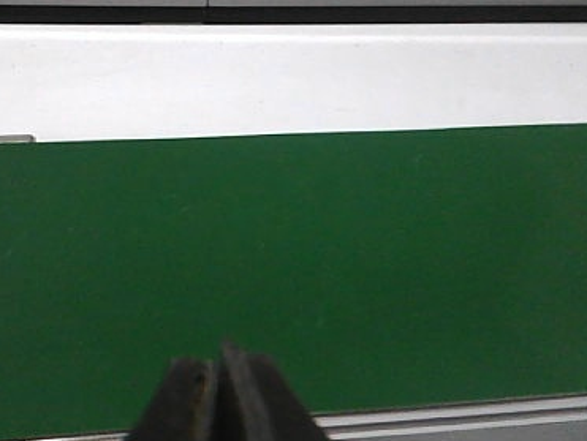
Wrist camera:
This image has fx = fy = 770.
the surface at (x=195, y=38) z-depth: 53.6 centimeters
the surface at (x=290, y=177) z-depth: 36.8 centimeters
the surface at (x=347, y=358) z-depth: 30.8 centimeters
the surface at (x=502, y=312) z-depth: 33.5 centimeters
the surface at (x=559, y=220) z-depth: 37.5 centimeters
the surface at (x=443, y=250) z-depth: 35.2 centimeters
